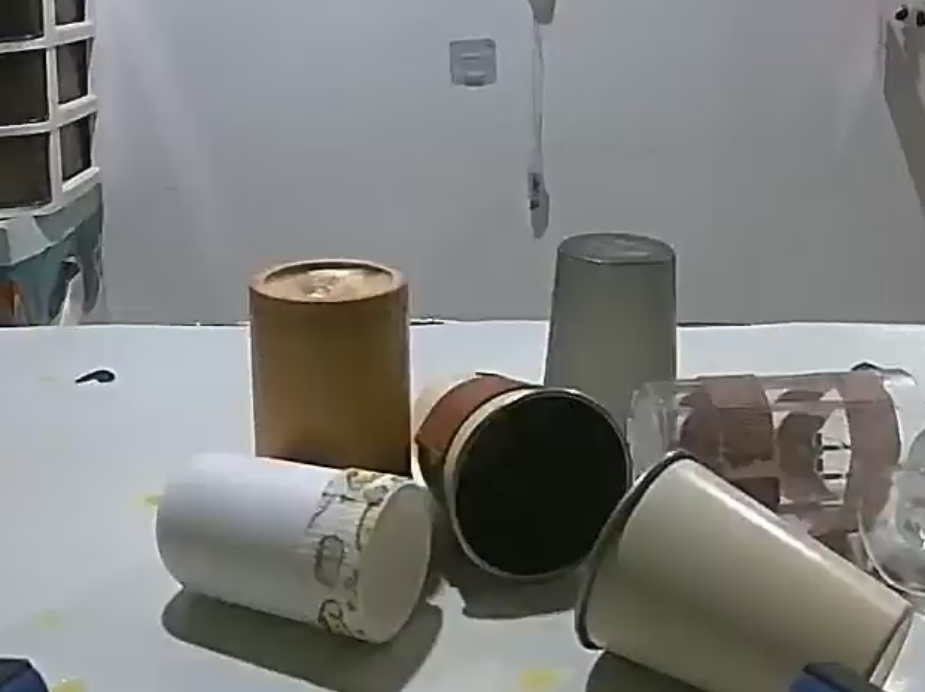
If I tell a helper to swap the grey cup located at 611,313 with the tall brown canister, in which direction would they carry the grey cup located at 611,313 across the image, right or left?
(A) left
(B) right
A
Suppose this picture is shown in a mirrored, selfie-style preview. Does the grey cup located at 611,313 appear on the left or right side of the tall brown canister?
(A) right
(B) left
B
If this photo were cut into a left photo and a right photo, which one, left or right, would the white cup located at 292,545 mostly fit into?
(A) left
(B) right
A
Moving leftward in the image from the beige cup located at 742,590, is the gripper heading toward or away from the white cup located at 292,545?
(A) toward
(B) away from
A
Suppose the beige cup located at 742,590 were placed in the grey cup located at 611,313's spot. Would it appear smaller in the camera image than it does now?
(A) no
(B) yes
B
